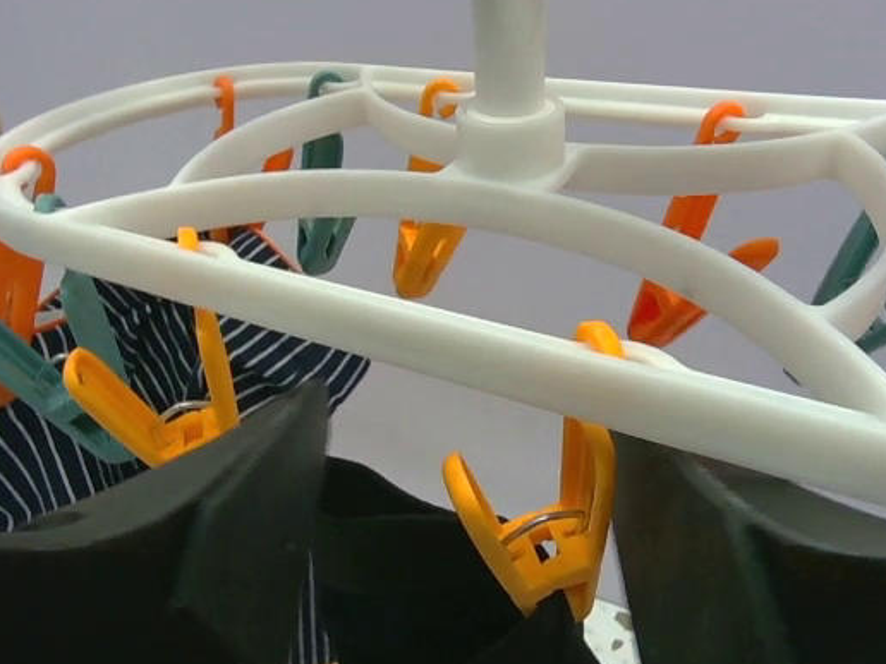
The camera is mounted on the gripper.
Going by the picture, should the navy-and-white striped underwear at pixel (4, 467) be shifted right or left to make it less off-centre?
right

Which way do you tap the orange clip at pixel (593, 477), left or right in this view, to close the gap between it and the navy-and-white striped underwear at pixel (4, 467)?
left

